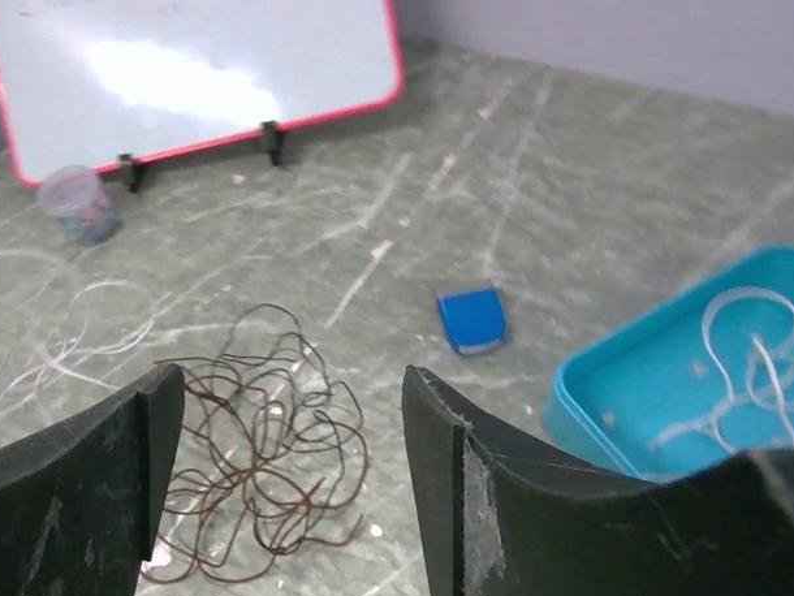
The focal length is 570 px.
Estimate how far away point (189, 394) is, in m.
0.444
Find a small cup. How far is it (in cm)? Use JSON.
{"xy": [70, 195], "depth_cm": 52.8}
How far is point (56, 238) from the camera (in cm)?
57.7
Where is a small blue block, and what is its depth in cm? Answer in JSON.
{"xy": [470, 306], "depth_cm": 41.2}
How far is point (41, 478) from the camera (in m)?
0.075
